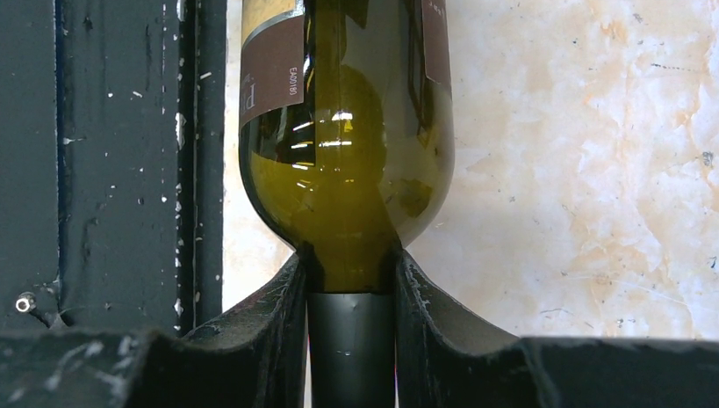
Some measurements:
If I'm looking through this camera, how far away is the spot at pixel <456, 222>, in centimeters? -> 20.5
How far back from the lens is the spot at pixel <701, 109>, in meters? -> 0.203
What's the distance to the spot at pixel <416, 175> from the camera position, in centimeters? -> 11.0
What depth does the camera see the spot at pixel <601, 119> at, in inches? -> 8.0
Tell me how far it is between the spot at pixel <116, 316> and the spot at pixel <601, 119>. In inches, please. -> 11.1
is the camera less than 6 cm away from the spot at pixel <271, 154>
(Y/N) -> N
